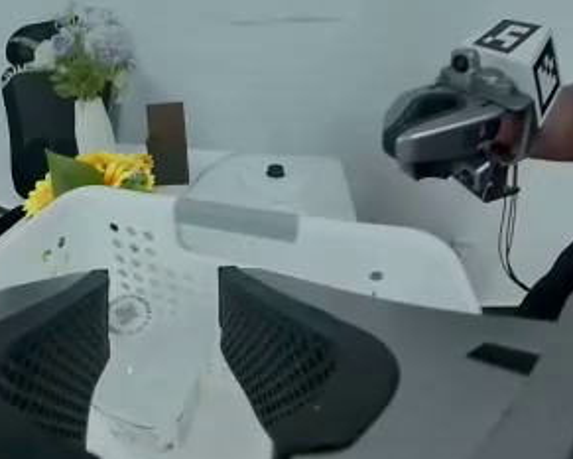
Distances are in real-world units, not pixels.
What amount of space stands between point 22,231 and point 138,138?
0.946 meters

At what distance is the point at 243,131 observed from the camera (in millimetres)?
908

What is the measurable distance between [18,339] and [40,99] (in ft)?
3.586

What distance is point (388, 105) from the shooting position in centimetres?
83.1

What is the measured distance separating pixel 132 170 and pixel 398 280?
319 millimetres

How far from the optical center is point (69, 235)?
19.1cm

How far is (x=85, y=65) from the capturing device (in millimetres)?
301

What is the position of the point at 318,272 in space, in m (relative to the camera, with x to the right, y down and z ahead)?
(0.020, 0.028, 0.211)

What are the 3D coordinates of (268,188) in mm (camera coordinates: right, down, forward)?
(-33, -81, 610)

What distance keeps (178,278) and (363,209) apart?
89.4 centimetres

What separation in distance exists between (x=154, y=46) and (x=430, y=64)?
815mm

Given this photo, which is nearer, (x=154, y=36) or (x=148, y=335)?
(x=148, y=335)

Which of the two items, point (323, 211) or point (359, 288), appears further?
point (323, 211)

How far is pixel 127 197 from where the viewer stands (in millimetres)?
195

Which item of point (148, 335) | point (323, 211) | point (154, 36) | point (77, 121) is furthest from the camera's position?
point (154, 36)

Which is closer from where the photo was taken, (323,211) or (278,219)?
(278,219)

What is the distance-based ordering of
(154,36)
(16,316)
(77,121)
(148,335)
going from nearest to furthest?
(16,316), (148,335), (77,121), (154,36)

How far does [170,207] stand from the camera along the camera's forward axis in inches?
7.70

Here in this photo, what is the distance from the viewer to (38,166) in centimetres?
81.8

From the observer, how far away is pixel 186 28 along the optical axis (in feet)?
2.289

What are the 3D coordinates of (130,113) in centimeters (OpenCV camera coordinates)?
(-53.4, -39.4, 89.1)

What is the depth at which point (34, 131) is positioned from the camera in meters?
0.757

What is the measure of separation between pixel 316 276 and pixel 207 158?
1.806ft
